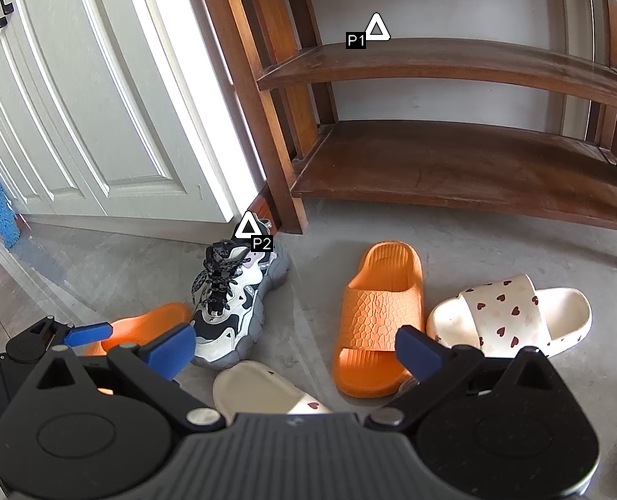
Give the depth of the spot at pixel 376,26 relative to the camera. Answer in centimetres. 49.8 cm.
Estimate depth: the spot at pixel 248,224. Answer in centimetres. 45.8 cm.
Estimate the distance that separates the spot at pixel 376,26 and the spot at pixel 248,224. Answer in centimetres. 47.3 cm.
